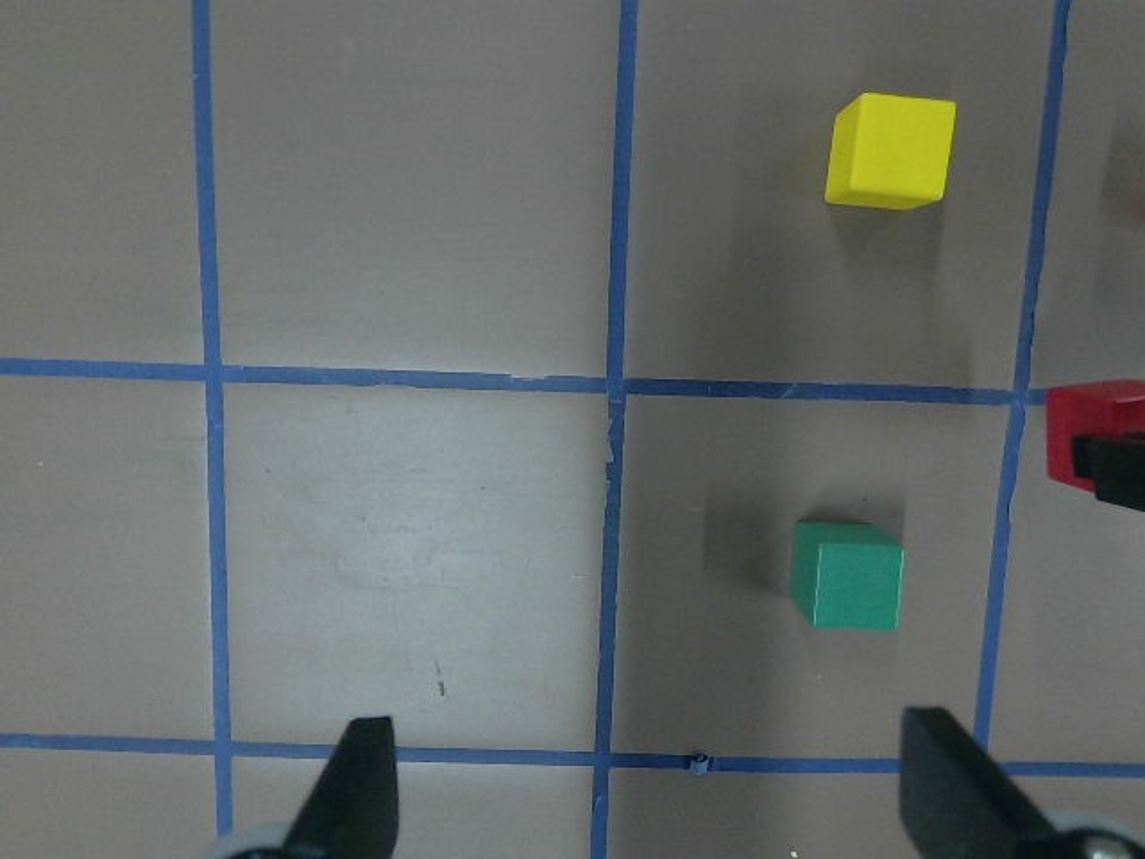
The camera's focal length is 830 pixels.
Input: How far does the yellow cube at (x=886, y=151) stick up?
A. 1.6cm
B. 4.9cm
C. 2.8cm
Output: B. 4.9cm
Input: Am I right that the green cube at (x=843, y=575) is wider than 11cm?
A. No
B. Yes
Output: A. No
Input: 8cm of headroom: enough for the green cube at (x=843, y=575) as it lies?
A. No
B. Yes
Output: B. Yes
